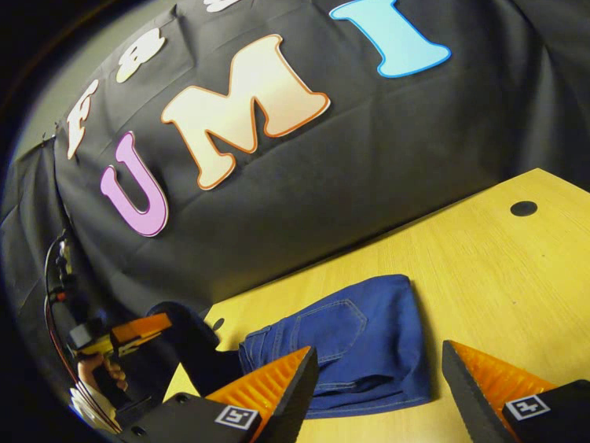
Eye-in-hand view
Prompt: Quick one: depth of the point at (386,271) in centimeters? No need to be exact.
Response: 48 cm

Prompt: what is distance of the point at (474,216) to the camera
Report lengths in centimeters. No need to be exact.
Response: 44 cm

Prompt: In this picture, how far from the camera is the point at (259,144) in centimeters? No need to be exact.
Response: 55 cm

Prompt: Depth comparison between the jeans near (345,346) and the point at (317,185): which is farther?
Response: the point at (317,185)

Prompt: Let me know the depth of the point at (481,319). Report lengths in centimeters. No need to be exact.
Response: 24 cm

